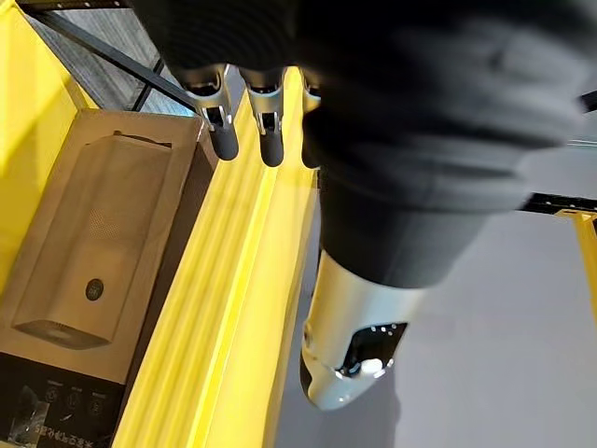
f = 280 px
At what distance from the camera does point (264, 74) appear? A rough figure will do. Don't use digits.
four inches
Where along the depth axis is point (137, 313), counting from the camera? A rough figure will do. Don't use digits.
sixteen inches
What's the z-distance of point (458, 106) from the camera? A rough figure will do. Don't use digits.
two inches
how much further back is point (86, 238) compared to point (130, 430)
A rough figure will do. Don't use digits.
eleven inches
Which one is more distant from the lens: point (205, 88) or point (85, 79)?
point (85, 79)
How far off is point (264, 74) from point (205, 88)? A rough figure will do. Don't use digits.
one inch
